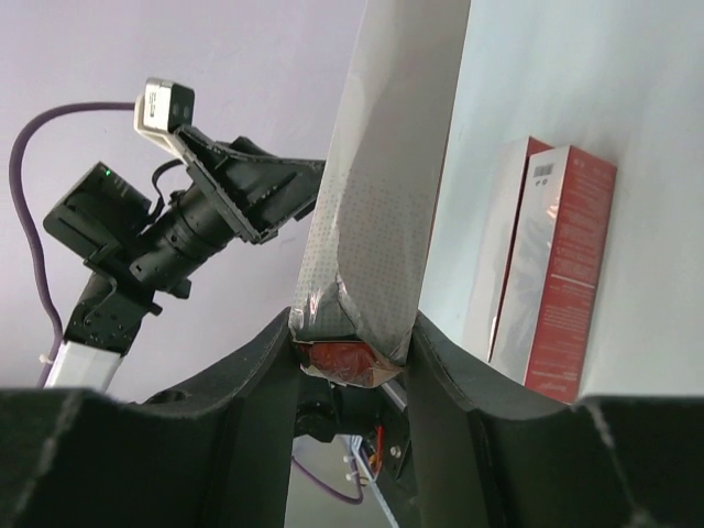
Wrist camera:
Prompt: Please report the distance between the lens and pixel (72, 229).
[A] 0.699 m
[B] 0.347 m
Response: [B]

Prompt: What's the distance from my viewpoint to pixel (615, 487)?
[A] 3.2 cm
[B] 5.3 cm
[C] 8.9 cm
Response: [A]

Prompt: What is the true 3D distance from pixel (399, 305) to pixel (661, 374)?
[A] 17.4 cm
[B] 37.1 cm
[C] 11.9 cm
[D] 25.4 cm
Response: [D]

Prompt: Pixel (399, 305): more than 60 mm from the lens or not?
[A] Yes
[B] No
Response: [A]

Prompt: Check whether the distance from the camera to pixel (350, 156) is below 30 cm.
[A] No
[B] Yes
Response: [B]

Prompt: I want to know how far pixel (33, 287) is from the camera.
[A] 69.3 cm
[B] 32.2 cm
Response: [A]

